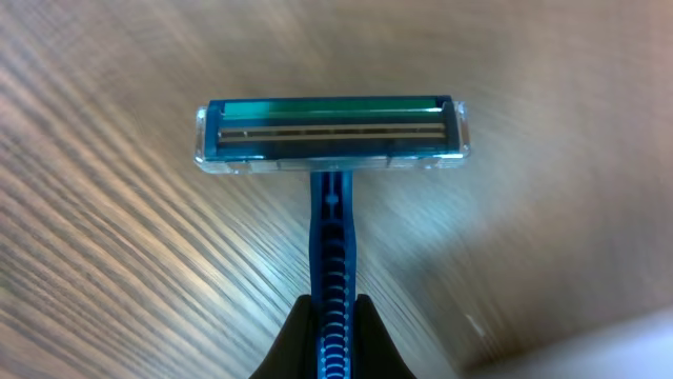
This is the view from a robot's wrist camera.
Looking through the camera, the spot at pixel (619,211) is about 4.2 in away.
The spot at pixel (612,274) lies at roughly 4.8 in from the camera.
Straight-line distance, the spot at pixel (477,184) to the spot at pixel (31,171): 5.0 in.
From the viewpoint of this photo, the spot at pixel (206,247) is 4.4 in away.
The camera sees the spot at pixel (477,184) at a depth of 4.0 in.
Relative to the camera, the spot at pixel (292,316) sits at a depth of 3.1 in.
